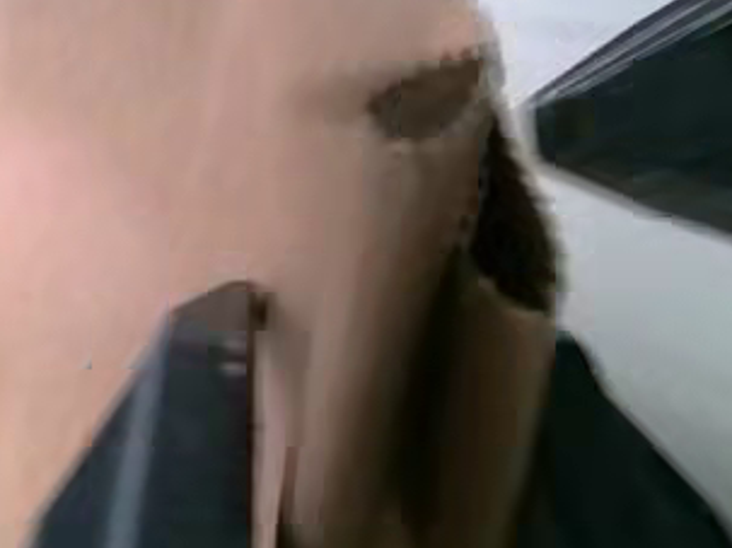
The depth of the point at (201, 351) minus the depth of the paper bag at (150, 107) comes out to -1.4 in.
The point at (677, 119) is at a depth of 3.6 in.
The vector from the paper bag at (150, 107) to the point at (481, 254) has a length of 1.9 in.
